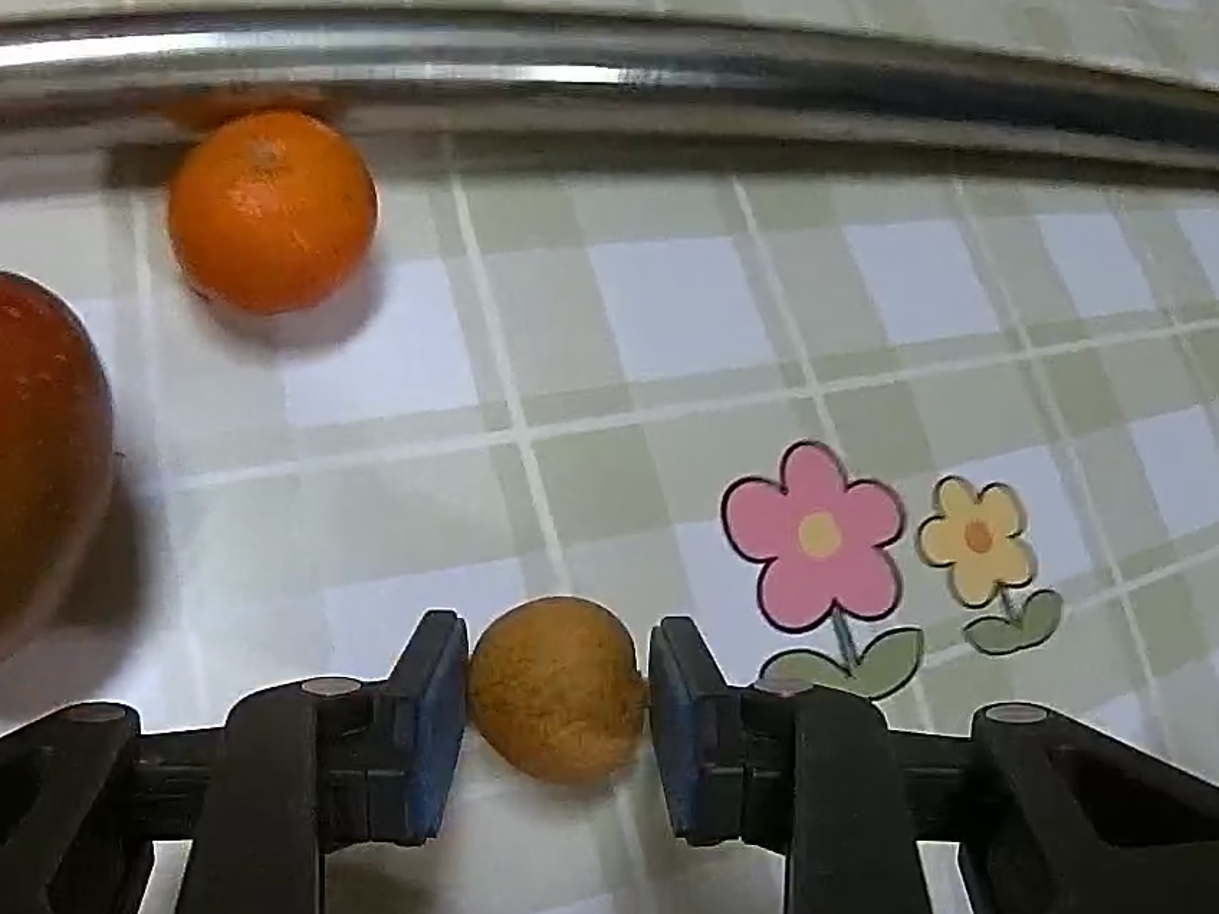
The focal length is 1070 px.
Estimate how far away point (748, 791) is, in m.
0.100
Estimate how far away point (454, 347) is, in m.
0.203
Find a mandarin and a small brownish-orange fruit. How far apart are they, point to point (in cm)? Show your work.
Mandarin: pixel (275, 211), depth ≈ 17.4 cm
Small brownish-orange fruit: pixel (555, 686), depth ≈ 14.4 cm
Offset in the image plane ≈ 8.5 cm
Depth offset = 17.4 - 14.4 = 3.0 cm
Total distance = √(offset in the image plane² + depth offset²) = √(8.5² + 3.0²) = 9.0 cm
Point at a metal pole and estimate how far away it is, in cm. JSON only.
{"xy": [574, 53], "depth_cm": 20.8}
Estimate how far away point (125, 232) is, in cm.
19.3
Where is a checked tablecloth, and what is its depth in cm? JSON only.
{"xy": [861, 305], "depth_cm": 23.4}
